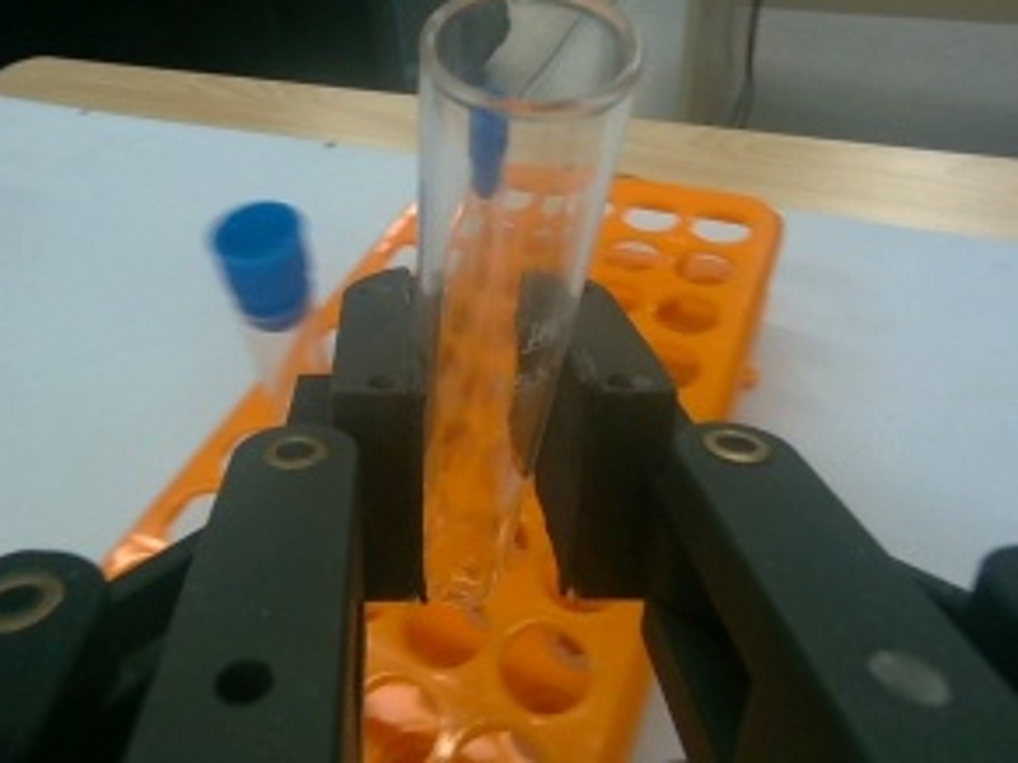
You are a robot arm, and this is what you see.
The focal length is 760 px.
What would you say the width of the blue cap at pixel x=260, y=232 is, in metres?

0.013 metres wide.

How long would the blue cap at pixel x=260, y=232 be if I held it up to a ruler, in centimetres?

It's 2.3 centimetres long.

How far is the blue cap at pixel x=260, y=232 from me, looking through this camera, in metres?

Its depth is about 0.130 metres.

